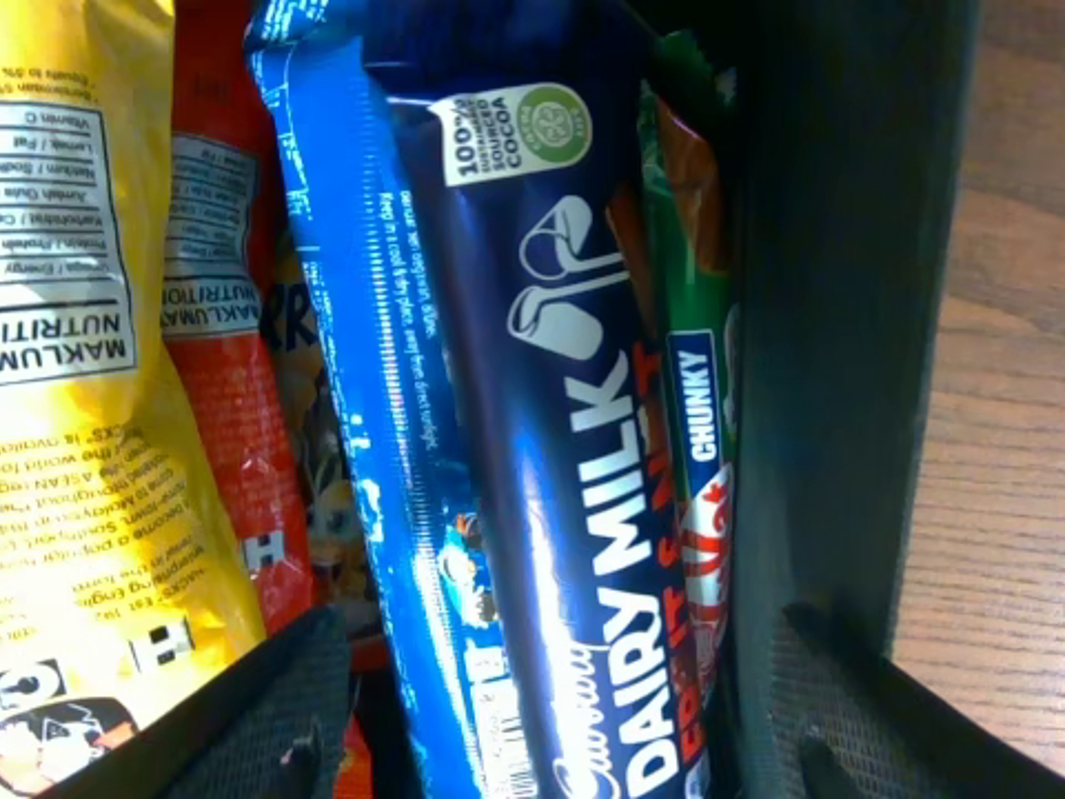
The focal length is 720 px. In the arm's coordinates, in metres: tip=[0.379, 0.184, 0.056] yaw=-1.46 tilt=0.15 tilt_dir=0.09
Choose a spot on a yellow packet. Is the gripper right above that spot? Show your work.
Yellow packet: pixel (54, 607)
Spot straight below the gripper: (551, 628)
Offset right in the picture ≈ -0.058 m
Offset up in the picture ≈ 0.013 m
Picture right, in the arm's axes = (cos(yaw), sin(yaw)) = (cos(-1.46), sin(-1.46)) = (0.111, -0.994)
Picture up, in the arm's axes = (-sin(yaw), cos(yaw)) = (0.994, 0.111)
Move = offset right · picture right + offset up · picture up = -0.058 · (0.111, -0.994) + 0.013 · (0.994, 0.111) = (0.006, 0.059) m
New position = tip + move = (0.379, 0.184) + (0.006, 0.059) = (0.385, 0.243) m
Distance to move = √(0.006² + 0.059²) = 0.059 m
Lined up (within 0.02 m)? 0.059 ≥ 0.02, so no
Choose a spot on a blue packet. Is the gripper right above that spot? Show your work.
Blue packet: pixel (349, 198)
Spot straight below the gripper: (551, 628)
Offset right in the picture ≈ -0.027 m
Offset up in the picture ≈ 0.058 m
Picture right, in the arm's axes = (cos(yaw), sin(yaw)) = (cos(-1.46), sin(-1.46)) = (0.111, -0.994)
Picture up, in the arm's axes = (-sin(yaw), cos(yaw)) = (0.994, 0.111)
Move = offset right · picture right + offset up · picture up = -0.027 · (0.111, -0.994) + 0.058 · (0.994, 0.111) = (0.055, 0.033) m
New position = tip + move = (0.379, 0.184) + (0.055, 0.033) = (0.434, 0.217) m
Distance to move = √(0.055² + 0.033²) = 0.064 m
Lined up (within 0.02 m)? 0.064 ≥ 0.02, so no
